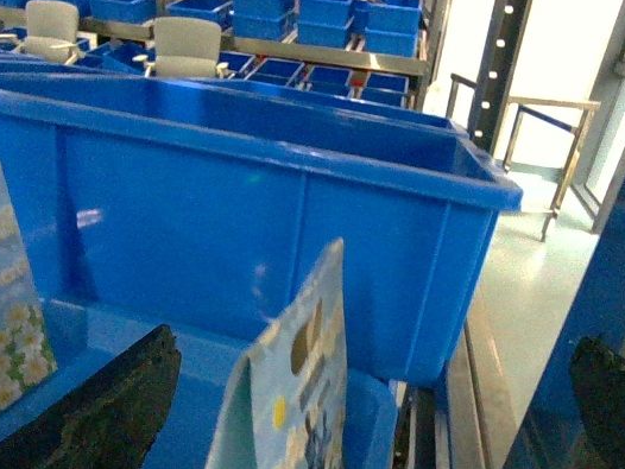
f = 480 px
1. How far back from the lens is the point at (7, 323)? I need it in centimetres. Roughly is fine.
Close to 32 cm.
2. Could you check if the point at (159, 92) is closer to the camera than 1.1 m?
yes
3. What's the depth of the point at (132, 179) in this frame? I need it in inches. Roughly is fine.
Maybe 14 in.
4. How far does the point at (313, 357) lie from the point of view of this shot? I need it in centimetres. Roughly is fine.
The camera is 21 cm from the point at (313, 357).
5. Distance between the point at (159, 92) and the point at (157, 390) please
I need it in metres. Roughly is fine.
I'd say 0.70 m.
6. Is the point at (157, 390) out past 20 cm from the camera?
no
